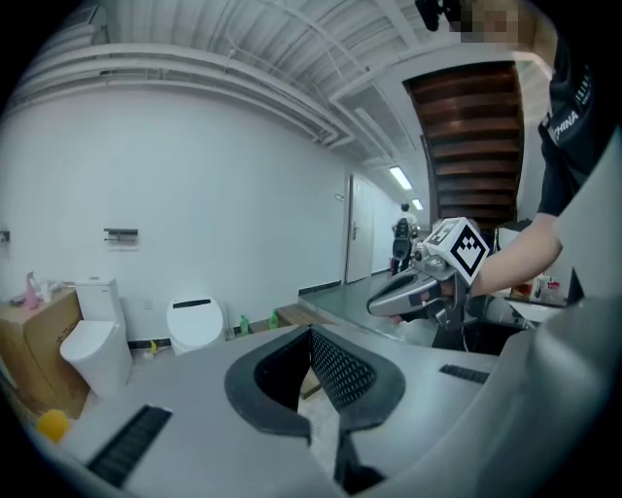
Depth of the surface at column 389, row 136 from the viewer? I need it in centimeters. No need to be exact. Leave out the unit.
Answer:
189
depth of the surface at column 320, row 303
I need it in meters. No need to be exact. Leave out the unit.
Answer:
1.74
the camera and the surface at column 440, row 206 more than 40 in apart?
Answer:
yes
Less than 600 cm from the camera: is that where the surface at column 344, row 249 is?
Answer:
yes
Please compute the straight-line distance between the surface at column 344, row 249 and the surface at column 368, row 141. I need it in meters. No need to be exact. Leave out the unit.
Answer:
1.84
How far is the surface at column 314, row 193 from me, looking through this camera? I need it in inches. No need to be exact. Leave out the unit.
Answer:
78
